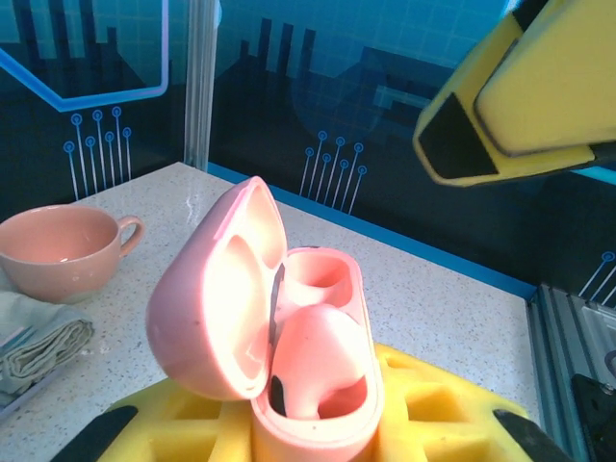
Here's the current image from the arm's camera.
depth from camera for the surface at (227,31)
around 27.3 in
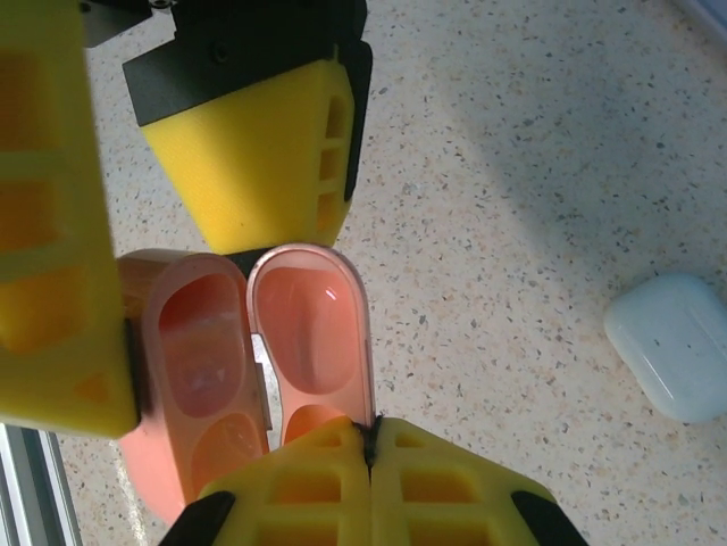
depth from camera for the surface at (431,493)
around 2.8 in
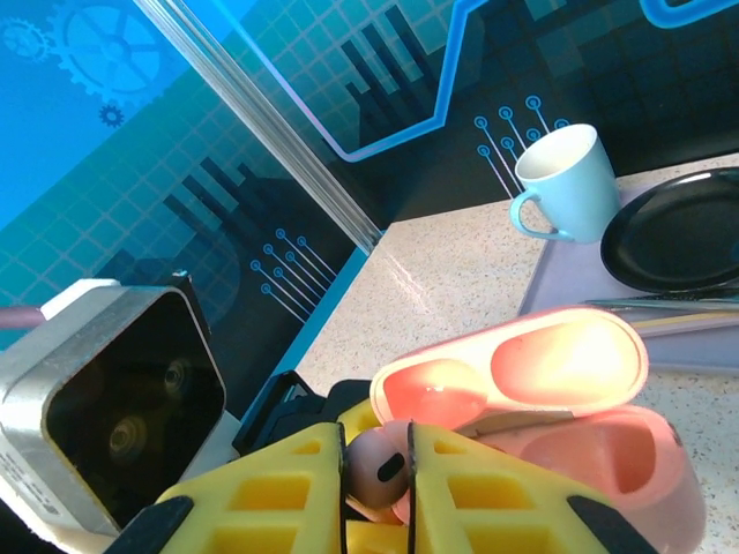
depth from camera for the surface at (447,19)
around 19.5 in
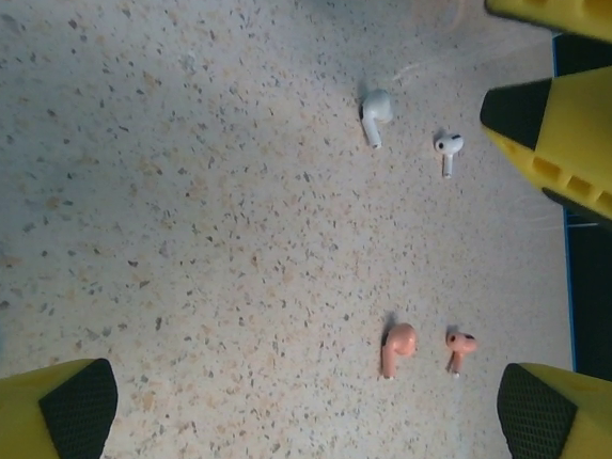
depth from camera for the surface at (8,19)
around 4.4 in
